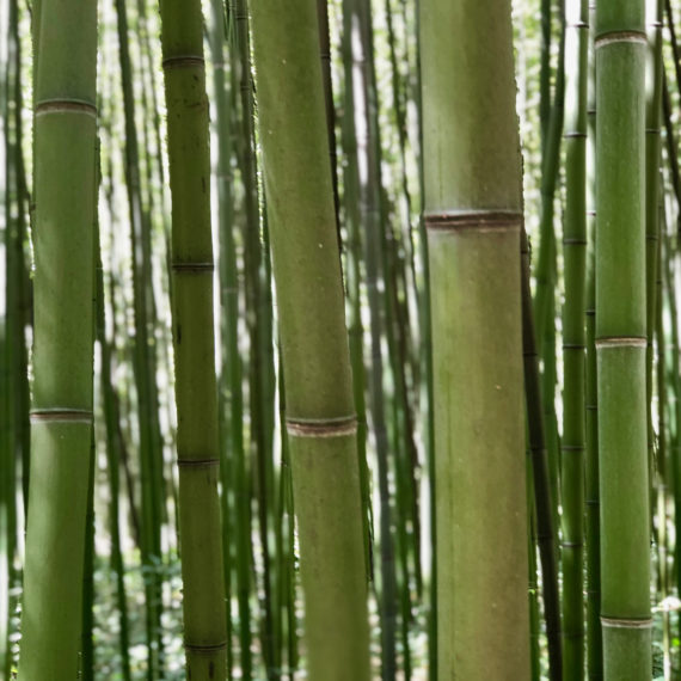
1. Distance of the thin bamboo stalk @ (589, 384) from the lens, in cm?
377.2 cm
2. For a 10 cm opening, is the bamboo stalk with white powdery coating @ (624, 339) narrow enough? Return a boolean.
true
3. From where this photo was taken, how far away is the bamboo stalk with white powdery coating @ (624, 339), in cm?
278.4 cm
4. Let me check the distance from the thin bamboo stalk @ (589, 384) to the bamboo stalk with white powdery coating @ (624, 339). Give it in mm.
999 mm
